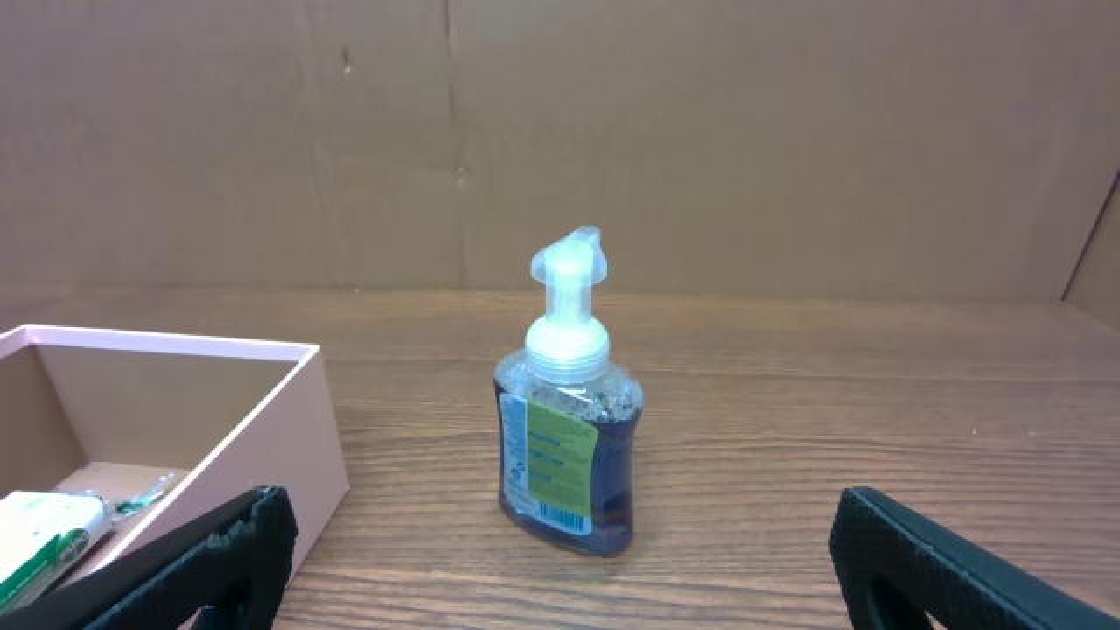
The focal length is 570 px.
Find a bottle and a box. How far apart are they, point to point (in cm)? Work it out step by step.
Bottle: pixel (569, 396), depth ≈ 27.6 cm
Box: pixel (133, 405), depth ≈ 34.5 cm
Offset in the image plane ≈ 26.6 cm
Depth offset = 34.5 - 27.6 = 6.9 cm
Straight-line distance = sqrt(offset in the image plane^2 + depth offset^2) = sqrt(26.6^2 + 6.9^2) = 27.5 cm
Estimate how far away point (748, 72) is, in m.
0.532
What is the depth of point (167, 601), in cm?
6.7
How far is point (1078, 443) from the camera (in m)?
0.402
